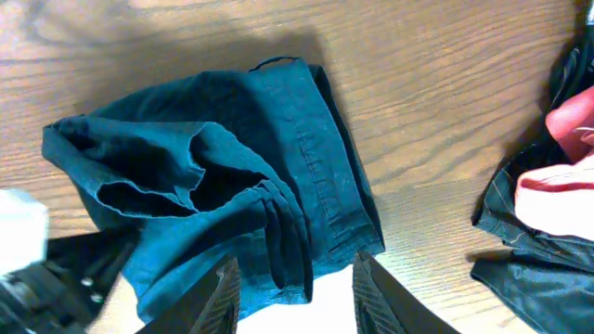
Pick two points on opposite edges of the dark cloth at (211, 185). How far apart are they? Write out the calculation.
True size ≈ 22.2 cm
Opposite edges: (173, 82), (257, 310)
Size in the image = √((257 - 173)² + (310 - 82)²) = 243 px
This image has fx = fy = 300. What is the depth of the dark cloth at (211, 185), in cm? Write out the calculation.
Distance from the camera = focal length × true size / size in the image = 300 × 22.2 / 243 = 27.4 cm
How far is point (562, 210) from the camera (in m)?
0.27
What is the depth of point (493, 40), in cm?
28.6
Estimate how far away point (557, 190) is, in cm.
26.2
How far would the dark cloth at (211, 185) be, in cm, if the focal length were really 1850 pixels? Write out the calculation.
Distance from the camera = focal length × true size / size in the image = 1850 × 22.2 / 243 = 169.0 cm
